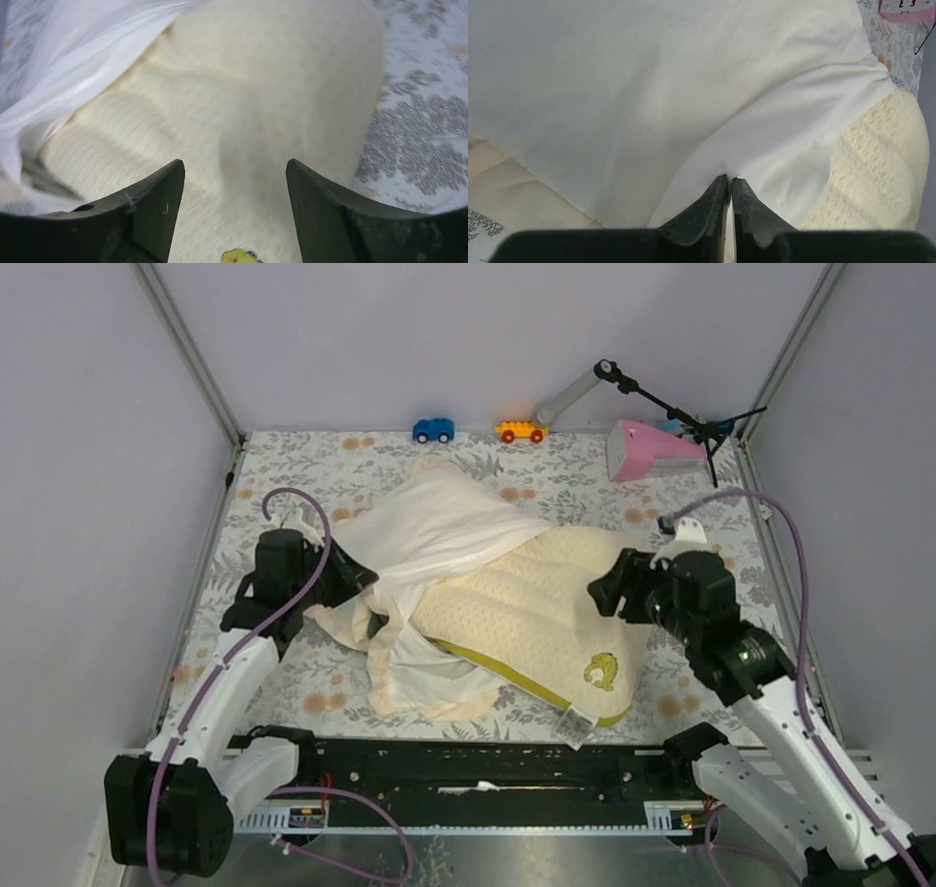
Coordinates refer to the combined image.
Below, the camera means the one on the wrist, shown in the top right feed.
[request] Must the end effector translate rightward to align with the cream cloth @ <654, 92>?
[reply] no
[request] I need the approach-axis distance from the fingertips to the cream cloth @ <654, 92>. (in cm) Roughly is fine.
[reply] Something like 10 cm.
